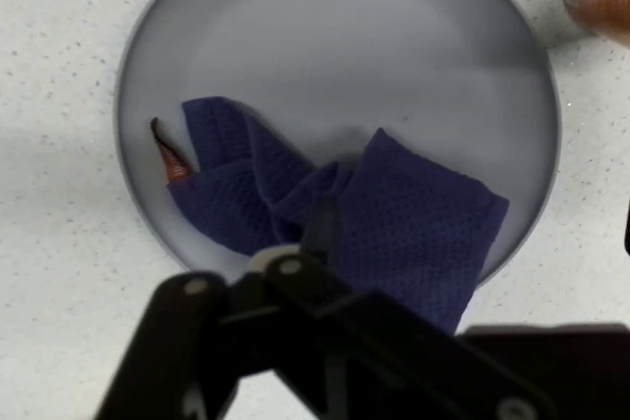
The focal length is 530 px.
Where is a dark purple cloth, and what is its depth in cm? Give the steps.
Position in the image: (423, 215)
Edge pixels: (193, 146), (484, 257)
Span in pixels = sqrt((484 - 193)^2 + (257 - 146)^2) = 311 px
True span ≈ 18.8 cm
Depth = focal length * true span / span in pixels = 530 * 18.8 / 311 = 32.0 cm
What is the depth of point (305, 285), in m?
0.104
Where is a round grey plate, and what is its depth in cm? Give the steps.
Position in the image: (335, 21)
Edge pixels: (116, 96), (557, 96)
Span in pixels = 557 - 116 = 441 px
True span ≈ 25.5 cm
Depth = focal length * true span / span in pixels = 530 * 25.5 / 441 = 30.6 cm
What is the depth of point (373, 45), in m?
0.310
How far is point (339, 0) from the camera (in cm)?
30.0
